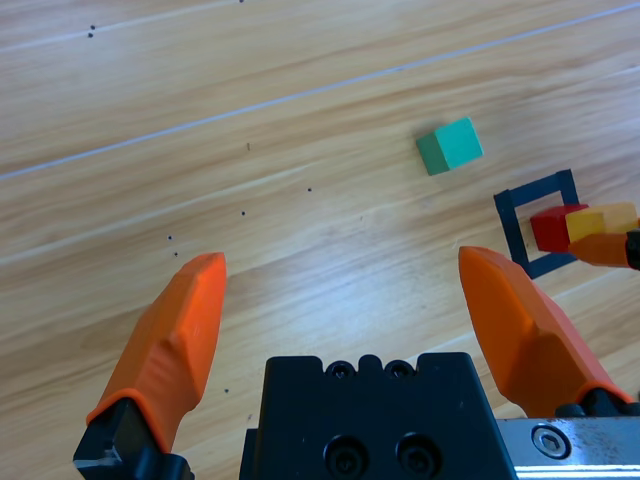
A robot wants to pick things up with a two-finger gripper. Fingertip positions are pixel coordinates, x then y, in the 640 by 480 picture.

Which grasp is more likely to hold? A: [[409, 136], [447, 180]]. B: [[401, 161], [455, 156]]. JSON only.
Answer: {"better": "A", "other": "finger_hits_object"}

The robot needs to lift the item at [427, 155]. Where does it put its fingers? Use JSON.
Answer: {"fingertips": [[429, 118], [452, 182]]}

